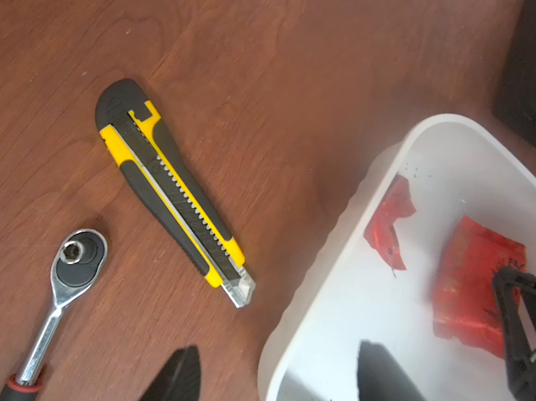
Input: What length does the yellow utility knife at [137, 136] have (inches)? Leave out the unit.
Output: 6.5
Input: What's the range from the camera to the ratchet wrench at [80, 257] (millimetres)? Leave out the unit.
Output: 197
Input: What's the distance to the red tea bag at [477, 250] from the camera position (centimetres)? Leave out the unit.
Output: 28.2
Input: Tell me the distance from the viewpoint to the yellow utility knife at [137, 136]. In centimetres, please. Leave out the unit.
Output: 23.5
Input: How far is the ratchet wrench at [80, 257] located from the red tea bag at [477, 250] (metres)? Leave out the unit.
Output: 0.281
